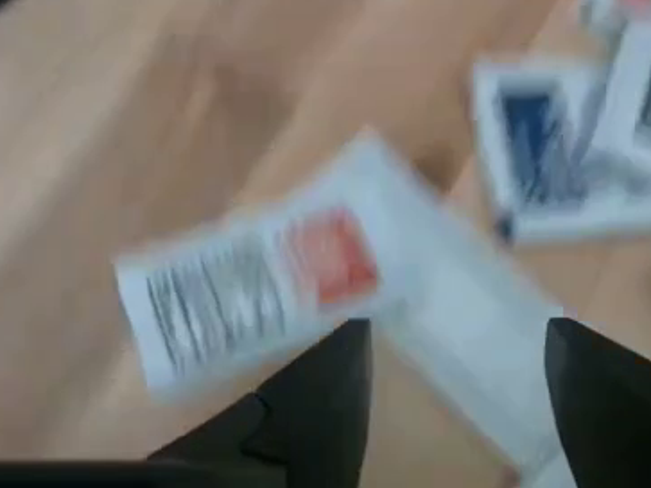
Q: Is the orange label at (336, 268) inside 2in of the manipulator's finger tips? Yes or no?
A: yes
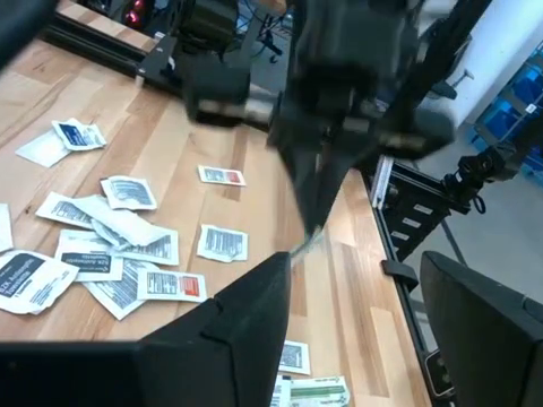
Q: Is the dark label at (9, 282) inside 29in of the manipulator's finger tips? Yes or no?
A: yes
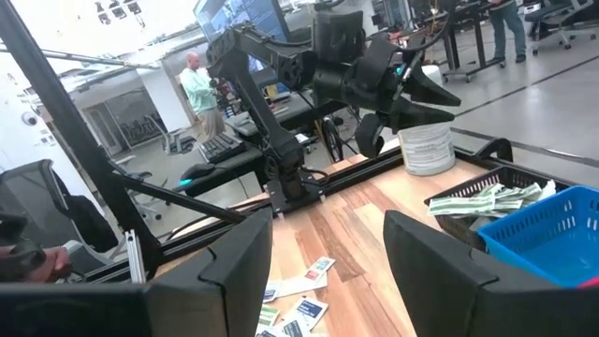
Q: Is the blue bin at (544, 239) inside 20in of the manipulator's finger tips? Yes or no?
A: yes
